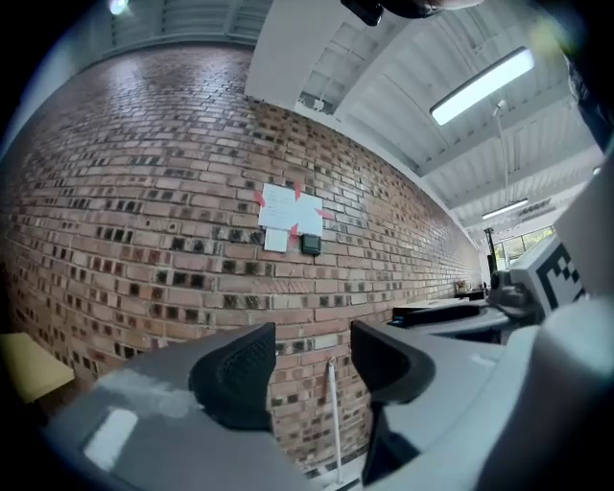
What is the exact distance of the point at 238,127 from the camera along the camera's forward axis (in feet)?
2.019

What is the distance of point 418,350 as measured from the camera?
43 millimetres

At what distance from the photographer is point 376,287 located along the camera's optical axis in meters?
0.763

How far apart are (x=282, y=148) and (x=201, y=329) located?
36.25 inches

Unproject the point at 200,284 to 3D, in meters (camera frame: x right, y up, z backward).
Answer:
(-0.379, -0.113, -0.417)

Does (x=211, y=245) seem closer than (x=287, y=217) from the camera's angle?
Yes

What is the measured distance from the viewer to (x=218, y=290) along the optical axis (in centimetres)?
44.0

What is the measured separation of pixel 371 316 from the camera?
0.702 m

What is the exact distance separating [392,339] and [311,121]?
1.330 metres

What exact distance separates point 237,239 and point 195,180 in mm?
323

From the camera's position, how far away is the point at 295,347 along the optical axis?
1.651 feet

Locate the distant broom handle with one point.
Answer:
(336, 418)

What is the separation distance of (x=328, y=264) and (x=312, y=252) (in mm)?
98

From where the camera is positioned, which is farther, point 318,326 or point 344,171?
point 344,171

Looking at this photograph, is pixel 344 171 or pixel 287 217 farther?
pixel 344 171

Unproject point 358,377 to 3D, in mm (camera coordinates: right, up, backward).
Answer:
(236, -645, -585)

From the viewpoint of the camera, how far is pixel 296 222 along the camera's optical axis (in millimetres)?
636

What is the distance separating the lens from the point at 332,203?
759 mm
